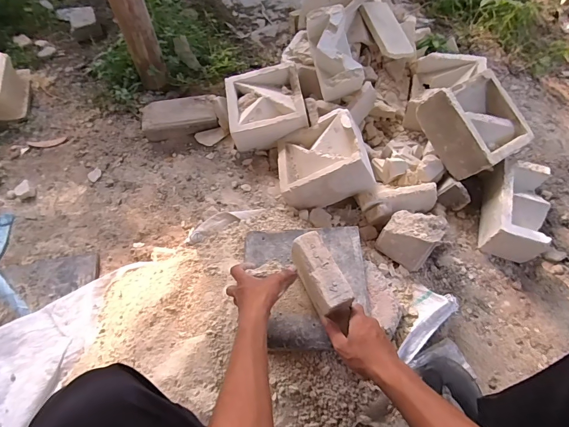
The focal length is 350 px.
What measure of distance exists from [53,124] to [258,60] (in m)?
0.680

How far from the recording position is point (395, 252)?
74.4 cm

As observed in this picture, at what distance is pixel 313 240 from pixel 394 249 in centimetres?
23.3

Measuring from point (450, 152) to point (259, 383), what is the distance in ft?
2.191

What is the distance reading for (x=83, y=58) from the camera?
1.268 meters

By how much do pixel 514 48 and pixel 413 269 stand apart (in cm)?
86.9

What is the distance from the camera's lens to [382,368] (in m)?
0.481

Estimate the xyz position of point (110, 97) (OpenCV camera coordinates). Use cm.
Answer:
(-55.0, -36.6, 110.0)

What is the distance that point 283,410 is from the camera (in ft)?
1.970

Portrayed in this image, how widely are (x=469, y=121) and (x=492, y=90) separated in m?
0.155

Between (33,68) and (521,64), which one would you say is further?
(33,68)

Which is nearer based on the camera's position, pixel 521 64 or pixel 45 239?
pixel 45 239

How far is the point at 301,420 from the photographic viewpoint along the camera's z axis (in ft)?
1.976

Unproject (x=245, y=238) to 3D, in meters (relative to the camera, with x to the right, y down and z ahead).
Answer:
(-0.084, 0.055, 0.747)

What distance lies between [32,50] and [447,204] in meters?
1.499

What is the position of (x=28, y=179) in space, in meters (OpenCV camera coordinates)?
(-0.711, -0.093, 0.963)

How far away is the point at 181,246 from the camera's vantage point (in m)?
0.795

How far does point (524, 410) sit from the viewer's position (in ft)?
1.374

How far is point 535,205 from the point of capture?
0.725m

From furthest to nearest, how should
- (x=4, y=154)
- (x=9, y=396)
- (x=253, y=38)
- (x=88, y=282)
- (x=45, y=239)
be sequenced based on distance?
(x=253, y=38) > (x=4, y=154) > (x=45, y=239) > (x=88, y=282) > (x=9, y=396)

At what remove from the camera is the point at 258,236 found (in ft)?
2.461

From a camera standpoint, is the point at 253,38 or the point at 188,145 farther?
the point at 253,38

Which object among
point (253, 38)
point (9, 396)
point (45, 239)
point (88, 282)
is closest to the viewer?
point (9, 396)
